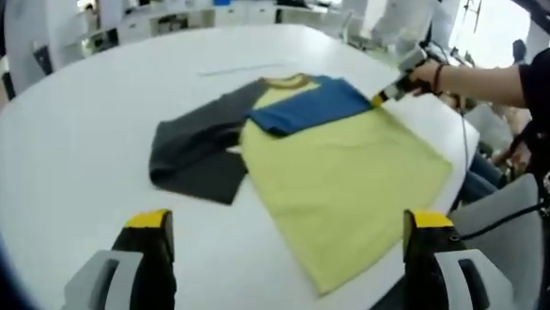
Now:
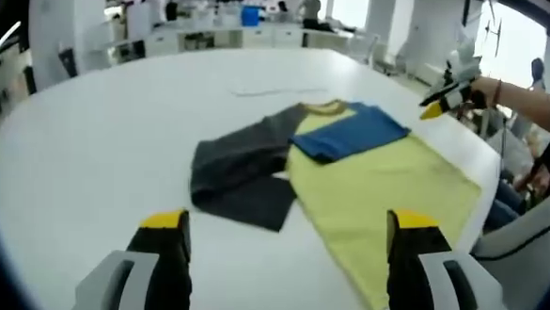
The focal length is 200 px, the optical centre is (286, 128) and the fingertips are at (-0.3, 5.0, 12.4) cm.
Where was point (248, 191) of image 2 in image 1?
[202, 167]
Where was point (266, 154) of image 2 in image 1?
[221, 130]
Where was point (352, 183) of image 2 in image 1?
[306, 156]
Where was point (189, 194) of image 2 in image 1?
[148, 173]
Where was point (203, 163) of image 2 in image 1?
[161, 142]
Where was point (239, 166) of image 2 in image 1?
[194, 143]
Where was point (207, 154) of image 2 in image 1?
[165, 133]
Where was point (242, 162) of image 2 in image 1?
[197, 139]
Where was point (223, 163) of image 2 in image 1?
[179, 141]
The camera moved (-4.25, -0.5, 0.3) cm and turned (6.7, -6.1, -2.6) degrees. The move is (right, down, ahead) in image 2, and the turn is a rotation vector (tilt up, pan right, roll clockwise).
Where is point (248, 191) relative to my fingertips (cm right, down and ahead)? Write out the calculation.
Same point in image 1: (202, 167)
Lens distortion: too large to triangulate
Depth by eye ≈ 26.4 cm
Right of the camera ≈ -5.3 cm
Down from the camera ≈ 8.8 cm
From the fingertips = (right, down, depth) − fingertips = (-5.3, 8.8, 26.4) − (-0.3, 5.0, 12.4) = (-5.0, 3.8, 14.0) cm
Would the fingertips close on that exact spot? no
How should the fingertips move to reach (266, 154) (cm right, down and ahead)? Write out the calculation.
Same point in image 1: (221, 130)
Lens distortion: too large to triangulate
Depth by eye ≈ 32.6 cm
Right of the camera = (x − centre x) × depth ÷ focal length = (266 − 286) × 32.6 ÷ 200 = -3.3 cm
Down from the camera = (y − centre y) × depth ÷ focal length = (154 − 128) × 32.6 ÷ 200 = 4.2 cm
From the fingertips = (right, down, depth) − fingertips = (-3.3, 4.2, 32.6) − (-0.3, 5.0, 12.4) = (-3.0, -0.8, 20.2) cm
Would the fingertips close on that exact spot? no
